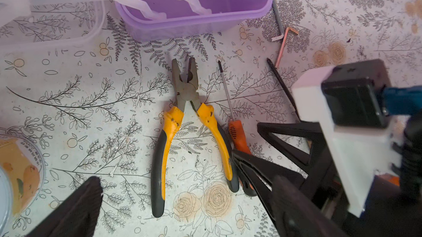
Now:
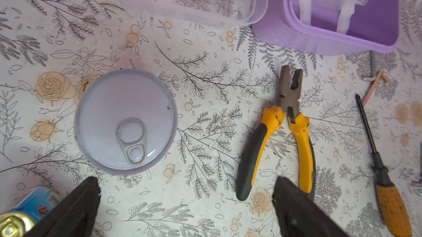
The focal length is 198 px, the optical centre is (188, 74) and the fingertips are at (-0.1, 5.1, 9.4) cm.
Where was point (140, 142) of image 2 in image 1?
out of view
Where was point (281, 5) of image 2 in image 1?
[116, 8]
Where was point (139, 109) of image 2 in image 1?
out of view
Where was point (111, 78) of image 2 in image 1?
out of view
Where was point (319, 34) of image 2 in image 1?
[176, 24]
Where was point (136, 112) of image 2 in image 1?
out of view
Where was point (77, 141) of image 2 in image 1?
out of view
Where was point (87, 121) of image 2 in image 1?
out of view
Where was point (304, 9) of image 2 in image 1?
[135, 7]
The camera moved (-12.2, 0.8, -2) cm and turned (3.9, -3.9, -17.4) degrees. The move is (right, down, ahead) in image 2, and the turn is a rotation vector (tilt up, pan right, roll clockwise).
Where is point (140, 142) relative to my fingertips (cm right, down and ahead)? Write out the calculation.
Match in image 1: out of view, so can't triangulate
Estimated depth ~ 15.2 cm
Right of the camera ~ -3.6 cm
Down from the camera ~ 4.9 cm
Offset = (right, down, depth) - fingertips = (-3.6, 4.9, 15.2) - (-0.1, 5.1, 9.4) = (-3.5, -0.2, 5.8) cm
Is that point where the fingertips would close? no
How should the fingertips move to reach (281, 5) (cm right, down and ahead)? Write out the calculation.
Match in image 1: (116, 8)
Lens distortion: small
Without the rotation = (116, 8) rotated by (-3.9, 3.9, 17.4) degrees = (152, 8)
Shift in x = 152 - 281 = -129 px
Pixels from centre = 152 - 188 = -36 px
Depth = (focal length * move right - pixels from centre * move ahead) / shift = (198 * (-12.2) - (-36) * (-2)) / (-129) = (-2415.6 - 72) / (-129) = -2487.6 / (-129) = 19.3 cm
Right of the camera ~ 9.1 cm
Down from the camera ~ -6.3 cm
Offset = (right, down, depth) - fingertips = (9.1, -6.3, 19.3) - (-0.1, 5.1, 9.4) = (9.2, -11.4, 9.9) cm
Is that point where the fingertips would close? no
